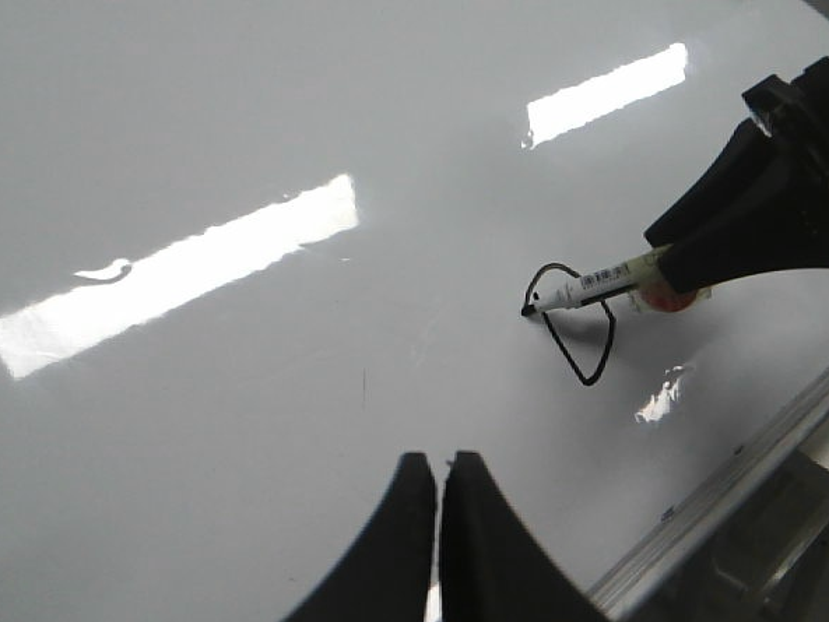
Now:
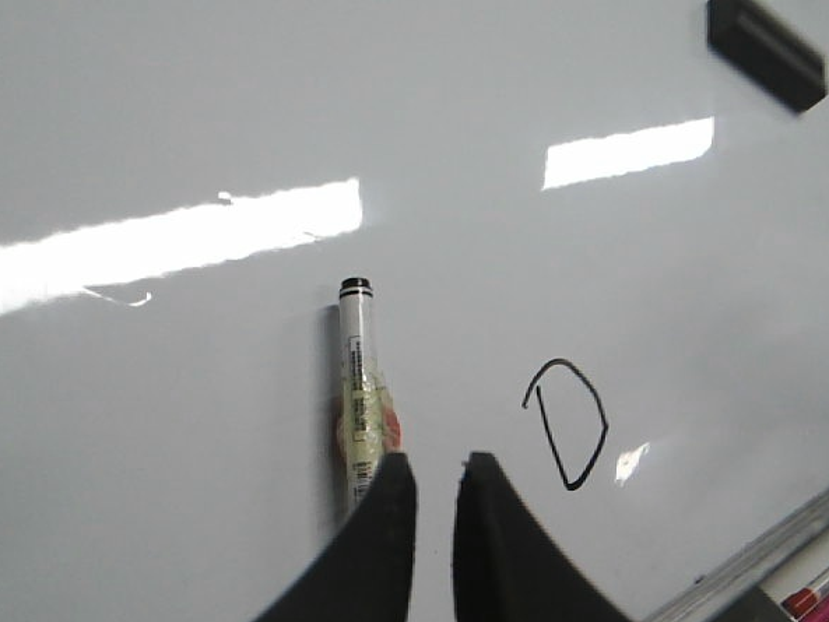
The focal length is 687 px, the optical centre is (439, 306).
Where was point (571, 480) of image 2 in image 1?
[587, 375]
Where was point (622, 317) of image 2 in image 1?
[609, 212]
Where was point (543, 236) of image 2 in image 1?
[511, 148]
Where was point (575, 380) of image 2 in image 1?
[572, 281]
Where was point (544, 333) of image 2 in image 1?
[531, 241]
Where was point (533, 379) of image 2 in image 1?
[529, 287]
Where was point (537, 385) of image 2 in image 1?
[534, 291]
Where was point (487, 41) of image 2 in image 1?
out of view
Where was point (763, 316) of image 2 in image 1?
hidden
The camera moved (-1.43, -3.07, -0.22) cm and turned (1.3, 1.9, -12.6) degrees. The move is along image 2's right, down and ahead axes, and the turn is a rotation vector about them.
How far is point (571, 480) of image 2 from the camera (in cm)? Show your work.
Match in image 1: (587, 375)
Lens distortion: small
Corrected for the turn = (587, 375) rotated by (-1.3, -1.9, 12.6) degrees = (544, 418)
Shift in y = 418 - 480 = -62 px
Pixels from centre = 418 - 306 = 112 px
Depth = (focal length · move down - pixels from centre · move ahead) / shift = (687 · (-3.07) - 112 · (-0.22)) / (-62) = (-2109.09 - (-24.64)) / (-62) = -2084.45 / (-62) = 33.6 cm
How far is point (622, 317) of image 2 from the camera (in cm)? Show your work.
Match in image 1: (609, 212)
Lens distortion: small
Corrected for the turn = (609, 212) rotated by (-1.3, -1.9, 12.6) degrees = (599, 265)
Shift in y = 265 - 317 = -52 px
Pixels from centre = 265 - 306 = -41 px
Depth = (focal length · move down - pixels from centre · move ahead) / shift = (687 · (-3.07) - (-41) · (-0.22)) / (-52) = (-2109.09 - 9.02) / (-52) = -2118.11 / (-52) = 40.7 cm
